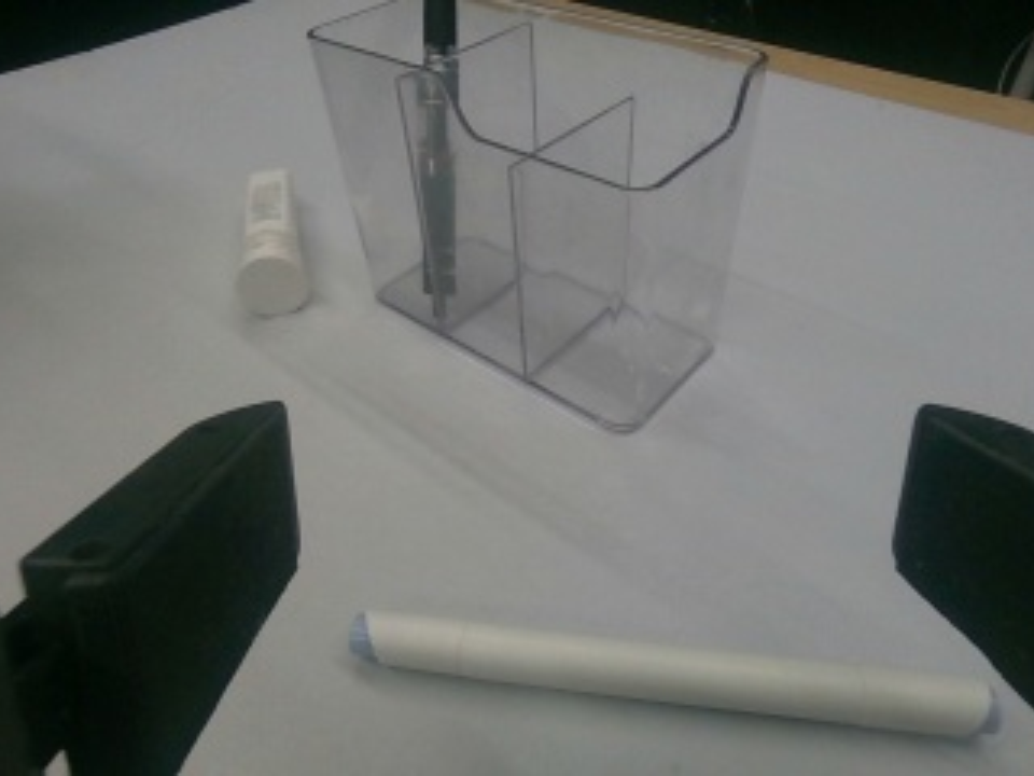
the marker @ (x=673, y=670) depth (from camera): 6.3 inches.
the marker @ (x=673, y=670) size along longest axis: 5.7 inches.
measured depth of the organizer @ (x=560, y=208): 7.3 inches.
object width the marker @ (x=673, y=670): 0.5 inches.
